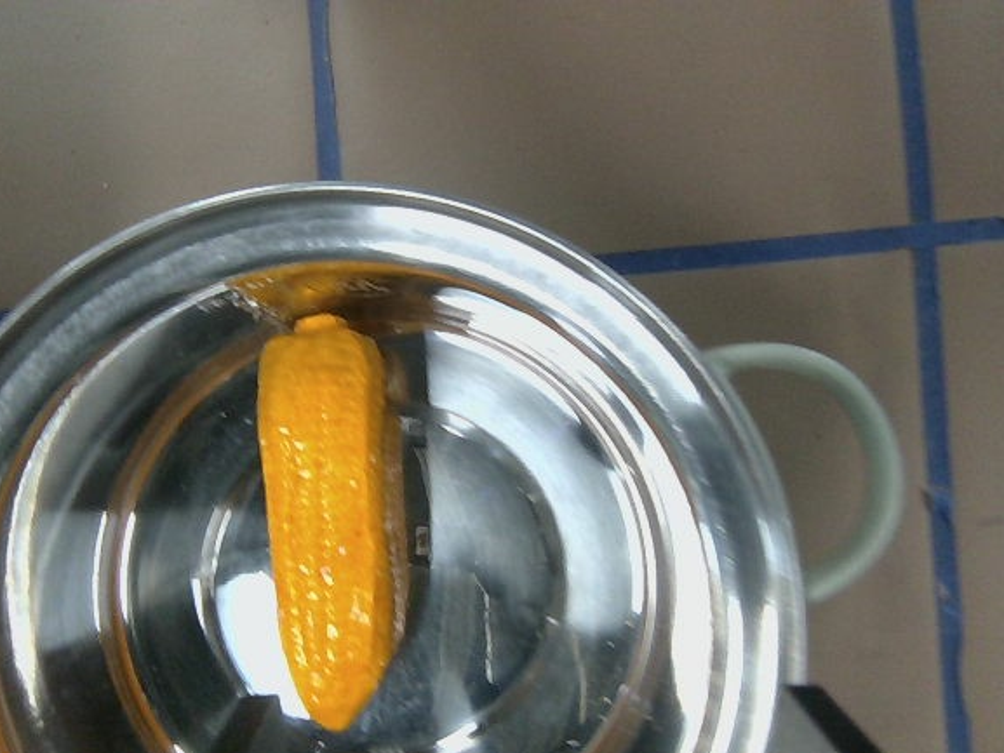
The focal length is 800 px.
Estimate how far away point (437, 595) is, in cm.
29.7
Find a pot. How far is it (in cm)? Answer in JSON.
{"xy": [606, 633], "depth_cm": 28.0}
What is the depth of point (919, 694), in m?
0.319
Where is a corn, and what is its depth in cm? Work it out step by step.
Position in the image: (319, 392)
Edges: (314, 315), (347, 728)
Size in pixels = √((347 − 314)² + (728 − 315)²) = 414 px
Real size ≈ 13.4 cm
Depth = focal length × real size ÷ size in pixels = 800 × 13.4 ÷ 414 = 25.9 cm
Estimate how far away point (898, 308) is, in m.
0.322
